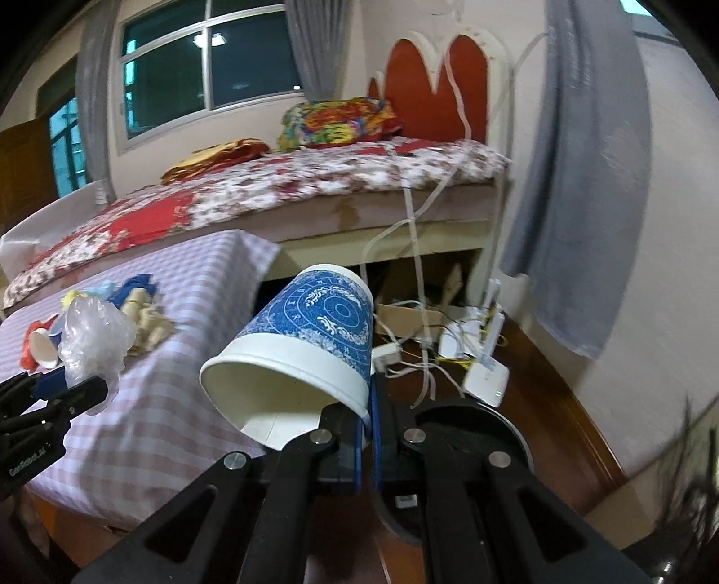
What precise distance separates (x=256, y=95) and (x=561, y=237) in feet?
7.40

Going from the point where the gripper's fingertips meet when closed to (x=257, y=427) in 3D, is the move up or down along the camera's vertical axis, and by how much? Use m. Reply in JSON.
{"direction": "down", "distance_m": 0.023}

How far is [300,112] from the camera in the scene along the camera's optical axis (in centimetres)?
120.9

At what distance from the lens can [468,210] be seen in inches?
26.72

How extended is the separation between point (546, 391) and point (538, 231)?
451 mm

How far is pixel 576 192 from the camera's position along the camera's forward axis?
30.7 centimetres

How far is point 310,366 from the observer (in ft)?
0.28

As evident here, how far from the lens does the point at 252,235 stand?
1.819 ft

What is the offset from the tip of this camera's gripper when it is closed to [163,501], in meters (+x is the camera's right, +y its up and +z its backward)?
(-0.155, -0.112, -0.003)

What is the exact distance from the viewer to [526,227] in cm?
45.7

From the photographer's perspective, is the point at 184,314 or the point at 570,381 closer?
the point at 184,314

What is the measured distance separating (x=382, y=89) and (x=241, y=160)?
945 mm

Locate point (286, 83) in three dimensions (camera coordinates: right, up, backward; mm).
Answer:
(-586, 1753, -1548)

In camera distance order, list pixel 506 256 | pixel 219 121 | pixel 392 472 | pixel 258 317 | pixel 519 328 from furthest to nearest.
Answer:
pixel 219 121
pixel 519 328
pixel 506 256
pixel 258 317
pixel 392 472

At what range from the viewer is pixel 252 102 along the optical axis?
5.046 ft

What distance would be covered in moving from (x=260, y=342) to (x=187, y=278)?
36.1 centimetres

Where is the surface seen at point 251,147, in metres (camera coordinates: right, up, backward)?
(-0.473, 0.696, -0.971)

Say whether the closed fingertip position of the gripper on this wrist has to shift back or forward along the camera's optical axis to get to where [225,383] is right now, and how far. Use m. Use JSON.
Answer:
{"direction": "back", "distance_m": 0.020}

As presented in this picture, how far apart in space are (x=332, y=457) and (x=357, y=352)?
4.3 centimetres

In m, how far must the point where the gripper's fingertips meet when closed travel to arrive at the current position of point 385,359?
0.62

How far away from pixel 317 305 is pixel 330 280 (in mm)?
25

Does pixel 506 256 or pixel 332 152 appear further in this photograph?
pixel 332 152

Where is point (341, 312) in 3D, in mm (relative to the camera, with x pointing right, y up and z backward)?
(-9, -1, -118)

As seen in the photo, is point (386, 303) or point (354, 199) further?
point (386, 303)

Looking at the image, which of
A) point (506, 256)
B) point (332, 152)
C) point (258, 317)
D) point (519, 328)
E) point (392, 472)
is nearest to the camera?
point (392, 472)

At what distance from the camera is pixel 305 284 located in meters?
0.13

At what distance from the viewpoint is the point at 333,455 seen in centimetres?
7.2
